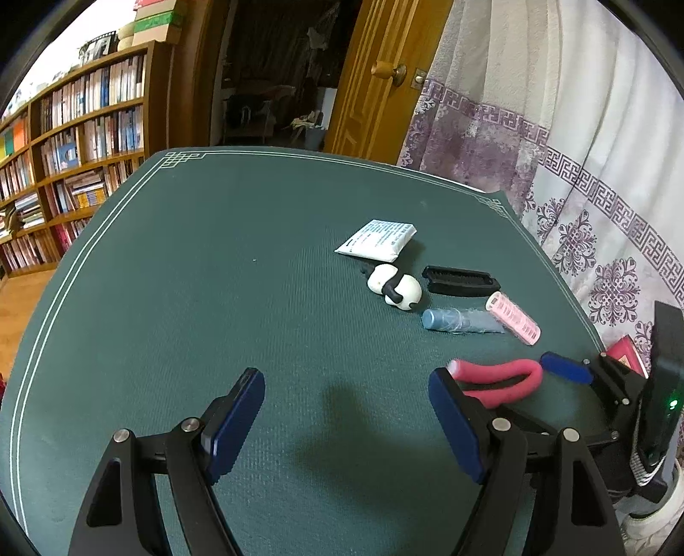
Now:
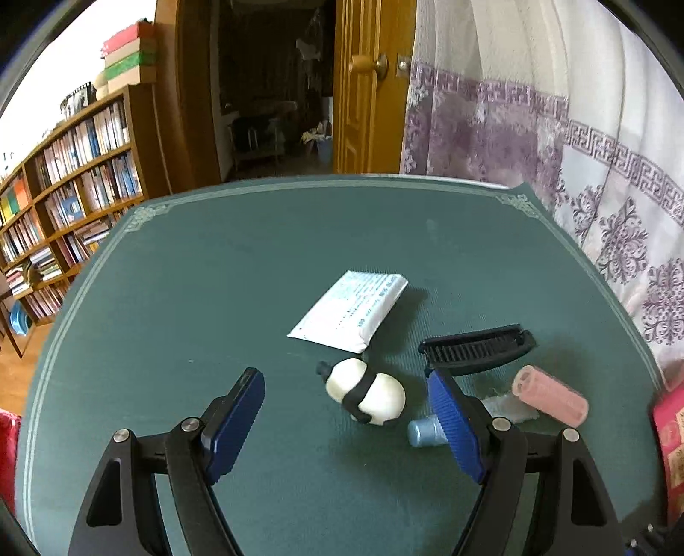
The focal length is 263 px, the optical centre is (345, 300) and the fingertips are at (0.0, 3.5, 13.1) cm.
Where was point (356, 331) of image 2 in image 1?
[389, 248]
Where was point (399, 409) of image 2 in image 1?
[418, 297]
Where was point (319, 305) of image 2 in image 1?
[357, 235]
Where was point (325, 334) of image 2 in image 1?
[366, 250]
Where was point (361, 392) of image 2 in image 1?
[395, 281]
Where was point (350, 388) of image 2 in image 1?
[389, 278]
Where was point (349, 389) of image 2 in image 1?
[388, 279]
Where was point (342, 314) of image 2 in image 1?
[377, 240]
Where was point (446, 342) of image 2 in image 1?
[442, 271]
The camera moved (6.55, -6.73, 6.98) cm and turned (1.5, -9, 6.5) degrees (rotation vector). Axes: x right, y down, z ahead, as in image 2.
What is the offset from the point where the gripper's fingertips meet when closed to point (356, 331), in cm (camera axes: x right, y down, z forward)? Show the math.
Same point in image 1: (389, 248)
Lens distortion: small
Corrected for the turn = (389, 248) rotated by (-1.5, 9, -6.5) degrees = (426, 246)
Parallax in y = 246 - 331 = -85 px
Pixels from centre = 246 - 300 = -54 px
Depth = (focal length * move down - pixels from centre * move ahead) / parallax = (263 * (-6.73) - (-54) * 6.98) / (-85) = (-1769.99 - (-376.92)) / (-85) = -1393.07 / (-85) = 16.4 cm
Right of the camera = (x - centre x) * depth / focal length = (356 - 345) * 16.4 / 263 = 0.7 cm
Down from the camera = (y - centre y) * depth / focal length = (331 - 300) * 16.4 / 263 = 1.9 cm
From the fingertips = (right, down, depth) - fingertips = (0.7, 1.9, 16.4) - (0.0, 3.5, 13.1) = (0.7, -1.6, 3.3) cm
Between the fingers? no
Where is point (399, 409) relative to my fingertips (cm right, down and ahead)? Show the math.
Same point in image 1: (418, 297)
Lens distortion: too large to triangulate
Depth ≈ 13.7 cm
Right of the camera ≈ 3.0 cm
Down from the camera ≈ 6.1 cm
From the fingertips = (right, down, depth) - fingertips = (3.0, 6.1, 13.7) - (0.0, 3.5, 13.1) = (3.0, 2.6, 0.6) cm
Between the fingers? no
